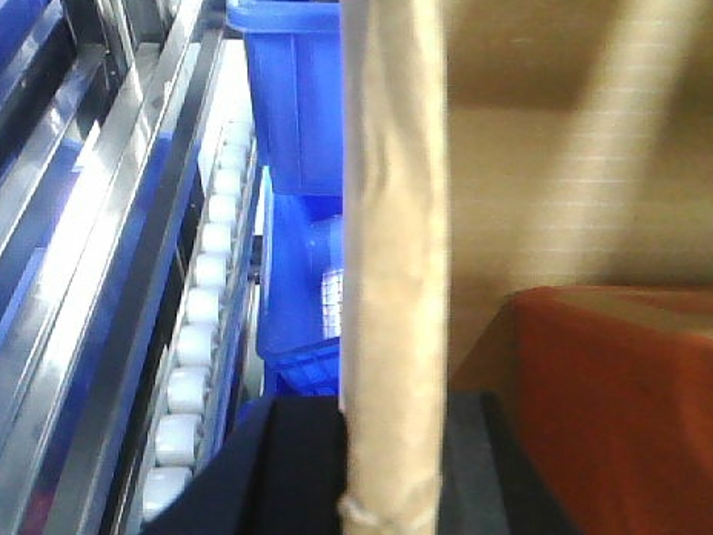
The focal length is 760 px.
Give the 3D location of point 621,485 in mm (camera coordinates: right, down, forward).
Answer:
(74, 60, 216)

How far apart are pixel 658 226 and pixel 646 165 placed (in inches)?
0.90

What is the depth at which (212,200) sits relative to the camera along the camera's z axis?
2.407 ft

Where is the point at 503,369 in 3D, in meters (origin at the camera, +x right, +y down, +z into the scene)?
(0.053, 0.036, 0.274)

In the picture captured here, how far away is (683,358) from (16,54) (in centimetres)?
74.2

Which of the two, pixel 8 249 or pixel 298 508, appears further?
pixel 8 249

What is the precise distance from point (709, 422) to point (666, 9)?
6.16 inches

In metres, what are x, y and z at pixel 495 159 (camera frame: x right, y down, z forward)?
(0.050, -0.039, 0.270)

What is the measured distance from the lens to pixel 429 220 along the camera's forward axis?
3.37 inches

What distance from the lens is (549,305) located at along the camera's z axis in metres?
0.241

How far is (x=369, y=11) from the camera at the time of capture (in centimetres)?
8.6

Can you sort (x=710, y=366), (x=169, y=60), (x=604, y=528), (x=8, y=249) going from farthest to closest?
(x=169, y=60)
(x=8, y=249)
(x=604, y=528)
(x=710, y=366)

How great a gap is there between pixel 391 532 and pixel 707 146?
0.777 ft

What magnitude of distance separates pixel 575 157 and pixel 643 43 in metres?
0.045

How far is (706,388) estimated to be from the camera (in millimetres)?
167

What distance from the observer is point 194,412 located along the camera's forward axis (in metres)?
0.539

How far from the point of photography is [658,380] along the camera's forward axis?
18.8 centimetres

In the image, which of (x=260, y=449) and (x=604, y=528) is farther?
(x=604, y=528)

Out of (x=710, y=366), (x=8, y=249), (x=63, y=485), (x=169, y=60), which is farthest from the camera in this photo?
(x=169, y=60)

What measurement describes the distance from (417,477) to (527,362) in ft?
0.610

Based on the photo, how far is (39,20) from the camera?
0.781m

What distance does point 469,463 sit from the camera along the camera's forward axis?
0.096 m

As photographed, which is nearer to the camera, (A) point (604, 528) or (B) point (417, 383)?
(B) point (417, 383)
